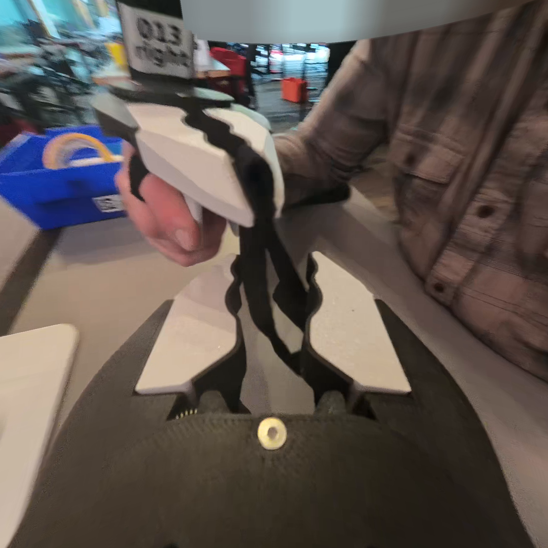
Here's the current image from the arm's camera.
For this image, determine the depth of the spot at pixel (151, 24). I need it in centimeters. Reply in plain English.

Seen from the camera, the spot at pixel (151, 24) lies at a depth of 13.5 cm.

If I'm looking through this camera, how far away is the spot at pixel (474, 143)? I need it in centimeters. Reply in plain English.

The spot at pixel (474, 143) appears at a camera distance of 21.9 cm.

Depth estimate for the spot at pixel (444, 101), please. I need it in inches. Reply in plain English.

The spot at pixel (444, 101) has a depth from the camera of 9.1 in.

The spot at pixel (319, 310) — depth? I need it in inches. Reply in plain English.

The distance between the lens and the spot at pixel (319, 310) is 3.4 in.

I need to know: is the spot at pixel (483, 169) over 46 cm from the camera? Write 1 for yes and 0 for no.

0

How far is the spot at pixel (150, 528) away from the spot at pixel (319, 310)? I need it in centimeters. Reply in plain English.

From the spot at pixel (150, 528) to the spot at pixel (319, 310) it is 6.7 cm.

